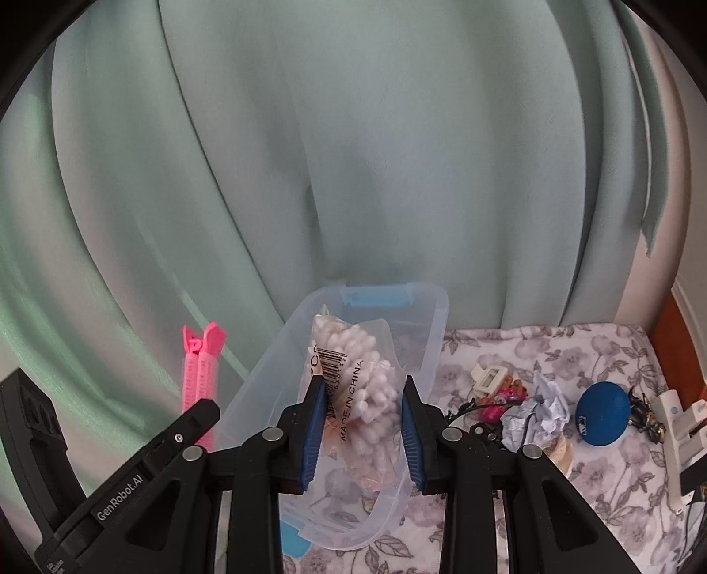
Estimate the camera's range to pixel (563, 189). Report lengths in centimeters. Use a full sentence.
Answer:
Seen from the camera, pixel (563, 189) lies at a depth of 21.9 cm.
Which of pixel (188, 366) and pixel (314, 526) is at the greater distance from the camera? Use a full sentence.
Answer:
Ranking pixel (188, 366) and pixel (314, 526) by depth, the farther comes out as pixel (188, 366).
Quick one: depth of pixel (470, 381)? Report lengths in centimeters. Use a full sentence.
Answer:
The distance from the camera to pixel (470, 381) is 38.9 cm.
